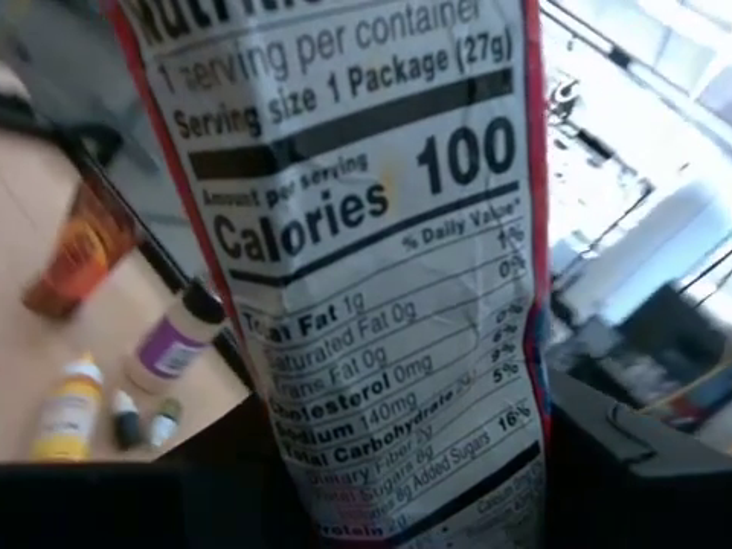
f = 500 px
Relative to the camera, point column 680, row 372 sits at a depth of 2.30 m.
The distance from the camera to point column 705, row 145 comes out to 2.82 m.
Point column 680, row 372 and point column 662, row 131 are 1.45 m apart.
The camera sees point column 34, row 57 at a depth of 2.94 m.
Point column 662, row 131 lies at roughly 2.89 m from the camera.
In the real scene, point column 705, row 145 and point column 525, row 205 are separated by 3.43 m, point to point.
The difference in camera distance, point column 726, row 93 minus point column 359, row 281, is 2.70 m.
Point column 525, row 205 is at a depth of 0.06 m.
